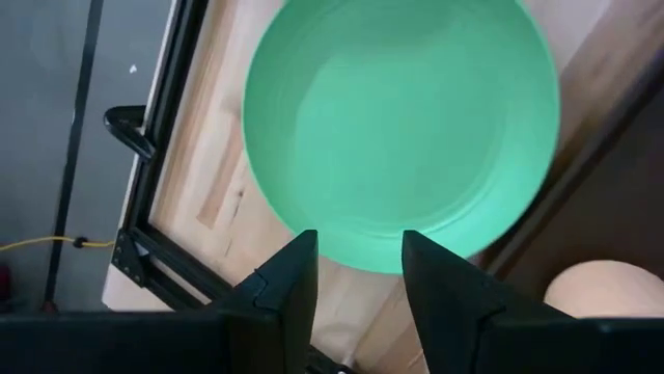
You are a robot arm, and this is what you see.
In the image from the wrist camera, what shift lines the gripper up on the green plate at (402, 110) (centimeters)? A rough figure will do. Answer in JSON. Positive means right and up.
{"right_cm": 5, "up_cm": 2}
